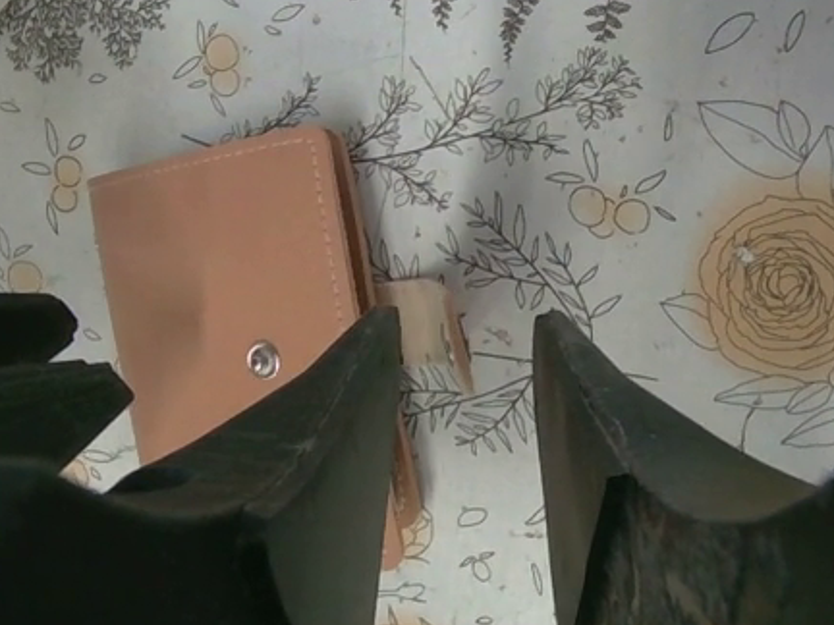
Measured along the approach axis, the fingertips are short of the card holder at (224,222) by 4.5cm.
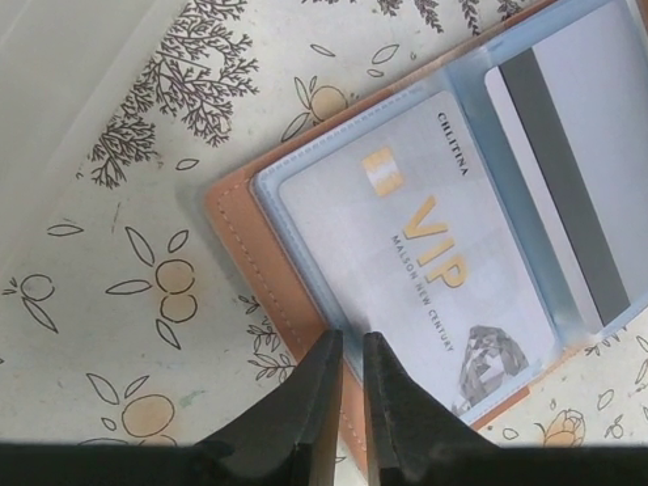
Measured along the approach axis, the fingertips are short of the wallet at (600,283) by 2.7cm.
